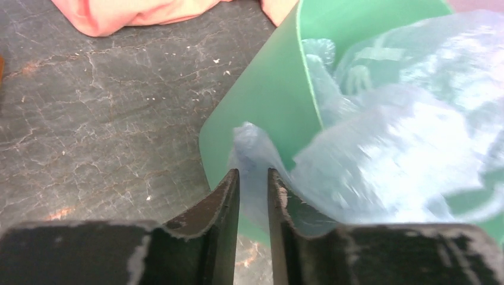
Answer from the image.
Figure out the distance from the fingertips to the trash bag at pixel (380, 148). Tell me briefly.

The fingertips are 7.0 cm from the trash bag at pixel (380, 148).

